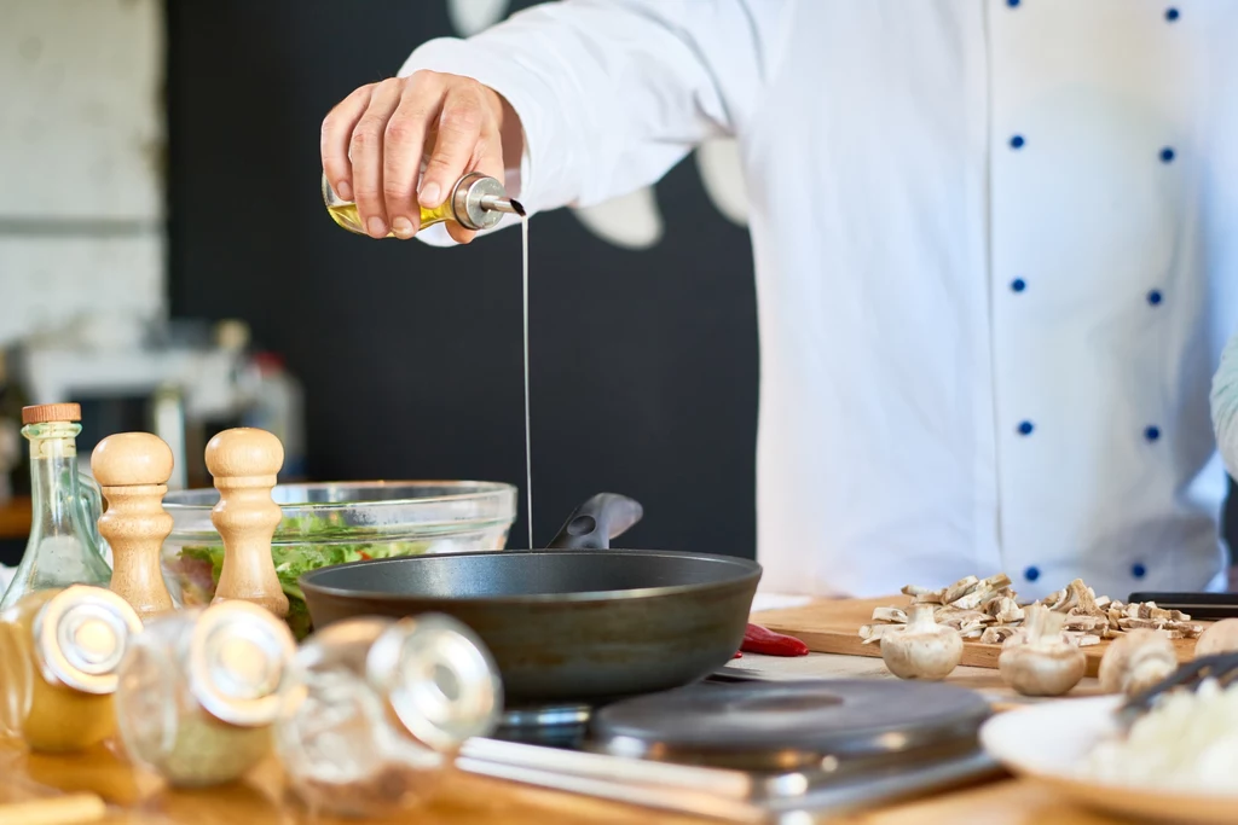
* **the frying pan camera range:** 4 feet
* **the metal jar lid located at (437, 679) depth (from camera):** 3 feet
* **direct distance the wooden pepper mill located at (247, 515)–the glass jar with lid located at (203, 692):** 1 foot
